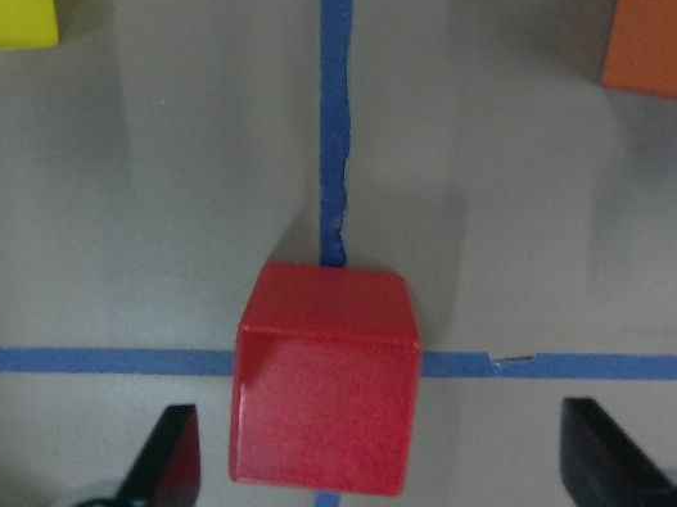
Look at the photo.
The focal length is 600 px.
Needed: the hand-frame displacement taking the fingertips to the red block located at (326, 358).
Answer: Using the gripper's own axes, the move from the fingertips to the red block located at (326, 358) is 13 millimeters to the left, 17 millimeters up and 3 millimeters back.
